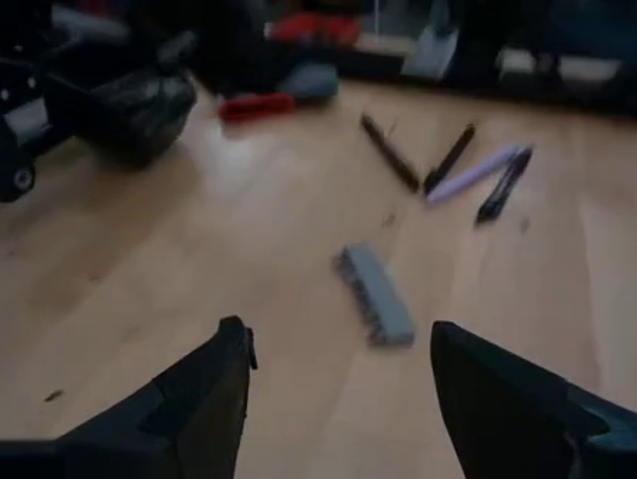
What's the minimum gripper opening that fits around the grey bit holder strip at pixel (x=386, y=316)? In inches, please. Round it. About 1 in.
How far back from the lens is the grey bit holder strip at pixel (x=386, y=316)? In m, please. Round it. About 0.27 m.
